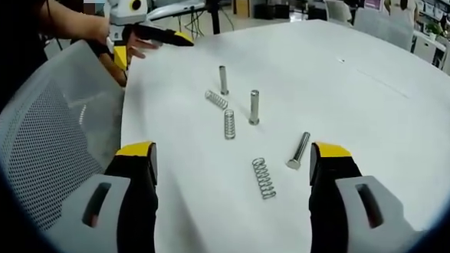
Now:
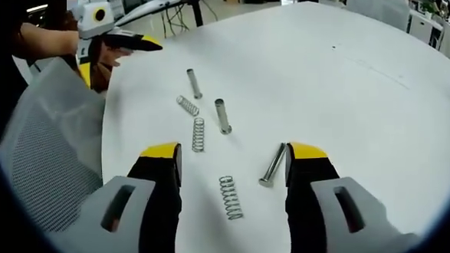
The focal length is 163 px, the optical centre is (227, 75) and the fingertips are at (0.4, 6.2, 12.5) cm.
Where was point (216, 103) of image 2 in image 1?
[252, 93]
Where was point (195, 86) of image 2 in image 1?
[223, 82]
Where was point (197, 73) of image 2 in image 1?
[227, 70]
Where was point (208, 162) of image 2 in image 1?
[239, 147]
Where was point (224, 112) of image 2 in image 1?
[257, 102]
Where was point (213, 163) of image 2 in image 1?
[244, 149]
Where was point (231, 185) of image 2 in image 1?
[263, 166]
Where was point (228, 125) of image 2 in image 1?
[257, 116]
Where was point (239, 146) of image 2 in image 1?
[267, 134]
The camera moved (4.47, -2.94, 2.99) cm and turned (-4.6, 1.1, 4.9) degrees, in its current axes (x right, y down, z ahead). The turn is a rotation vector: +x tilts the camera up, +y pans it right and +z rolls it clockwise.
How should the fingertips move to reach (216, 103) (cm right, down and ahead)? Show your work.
In image 1: (252, 93)
Lens distortion: small
Corrected for the turn = (252, 93) rotated by (4.6, -1.1, -4.9) degrees = (250, 78)
Parallax in x = 250 - 216 = 34 px
Pixels from centre = 250 - 227 = 23 px
Depth = (focal length * move right - pixels from centre * move ahead) / parallax = (163 * 4.47 - 23 * 2.99) / 34 = (728.61 - 68.77) / 34 = 659.84 / 34 = 19.4 cm
Right of the camera ~ -1.4 cm
Down from the camera ~ 3.5 cm
From the fingertips = (right, down, depth) - fingertips = (-1.4, 3.5, 19.4) - (0.4, 6.2, 12.5) = (-1.8, -2.7, 6.9) cm
Between the fingers? no
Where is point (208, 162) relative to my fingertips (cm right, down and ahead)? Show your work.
In image 1: (239, 147)
Lens distortion: too large to triangulate
Depth ~ 18.3 cm
Right of the camera ~ -2.4 cm
Down from the camera ~ 11.0 cm
From the fingertips = (right, down, depth) - fingertips = (-2.4, 11.0, 18.3) - (0.4, 6.2, 12.5) = (-2.8, 4.8, 5.8) cm
Between the fingers? no
